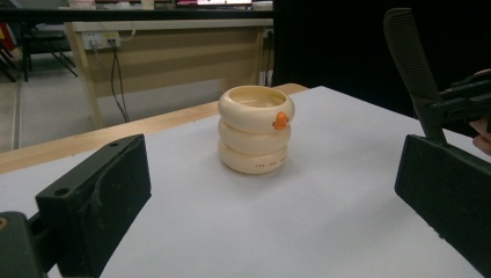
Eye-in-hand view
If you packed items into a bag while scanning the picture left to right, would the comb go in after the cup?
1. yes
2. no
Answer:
1. yes
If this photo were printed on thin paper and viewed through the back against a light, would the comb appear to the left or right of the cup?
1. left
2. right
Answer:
1. left
